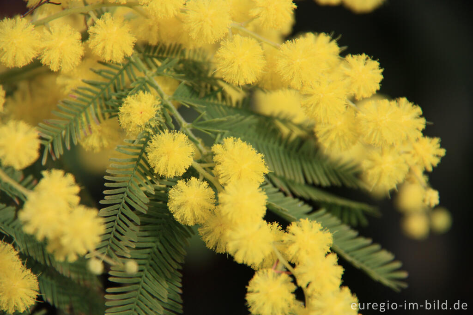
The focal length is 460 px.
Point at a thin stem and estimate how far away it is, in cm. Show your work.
Pixel: (290, 269)
Endpoints: (272, 244), (307, 305)
Span in the image = sqrt((307 - 272)^2 + (305 - 244)^2) = 70 px
True span: about 1.1 cm
Depth = focal length * true span / span in the image = 460 * 1.1 / 70 = 7.2 cm
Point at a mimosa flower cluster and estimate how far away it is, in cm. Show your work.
Pixel: (60, 216)
Endpoints: (39, 182), (84, 254)
Span in the image = sqrt((84 - 39)^2 + (254 - 182)^2) = 85 px
True span: about 1.2 cm
Depth = focal length * true span / span in the image = 460 * 1.2 / 85 = 6.5 cm
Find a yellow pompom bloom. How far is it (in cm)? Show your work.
Pixel: (306, 58)
Endpoints: (279, 74), (335, 42)
Span in the image = sqrt((335 - 279)^2 + (74 - 42)^2) = 64 px
True span: about 1.1 cm
Depth = focal length * true span / span in the image = 460 * 1.1 / 64 = 7.9 cm
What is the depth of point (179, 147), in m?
0.08
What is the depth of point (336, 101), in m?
0.08
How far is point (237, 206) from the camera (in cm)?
6.9
